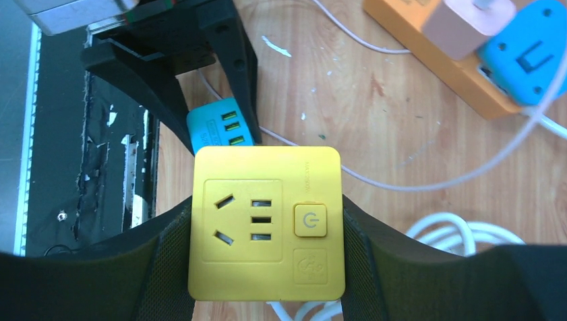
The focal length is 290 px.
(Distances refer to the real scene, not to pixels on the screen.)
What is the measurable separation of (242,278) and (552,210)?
0.917 feet

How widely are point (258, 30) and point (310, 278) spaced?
0.240 metres

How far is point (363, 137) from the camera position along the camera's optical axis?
0.260 m

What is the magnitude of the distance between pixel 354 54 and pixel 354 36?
17 millimetres

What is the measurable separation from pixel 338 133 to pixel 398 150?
0.181 feet

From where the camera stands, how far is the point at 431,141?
25.5 cm

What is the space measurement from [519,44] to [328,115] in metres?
0.146

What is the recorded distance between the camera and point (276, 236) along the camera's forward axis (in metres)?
0.107

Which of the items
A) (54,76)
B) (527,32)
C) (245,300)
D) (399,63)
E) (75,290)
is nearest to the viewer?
(75,290)

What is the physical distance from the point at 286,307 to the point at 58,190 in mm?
244

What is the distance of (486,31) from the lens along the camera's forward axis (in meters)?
0.183

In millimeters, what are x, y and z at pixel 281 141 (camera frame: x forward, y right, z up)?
(266, -2, 17)

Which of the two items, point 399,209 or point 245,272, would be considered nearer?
point 245,272

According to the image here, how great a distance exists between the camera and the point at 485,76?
8.79 inches

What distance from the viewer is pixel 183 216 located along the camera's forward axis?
105mm

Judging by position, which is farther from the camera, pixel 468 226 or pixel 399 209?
pixel 399 209

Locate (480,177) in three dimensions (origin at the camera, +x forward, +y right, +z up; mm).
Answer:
(250, 171, -15)

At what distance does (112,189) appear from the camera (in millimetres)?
277

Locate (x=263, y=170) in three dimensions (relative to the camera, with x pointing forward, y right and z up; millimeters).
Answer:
(112, -8, -4)

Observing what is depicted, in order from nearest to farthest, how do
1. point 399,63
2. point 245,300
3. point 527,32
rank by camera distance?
point 245,300 < point 527,32 < point 399,63

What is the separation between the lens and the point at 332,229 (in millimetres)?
108

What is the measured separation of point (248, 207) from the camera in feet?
0.358

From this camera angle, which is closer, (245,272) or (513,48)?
(245,272)
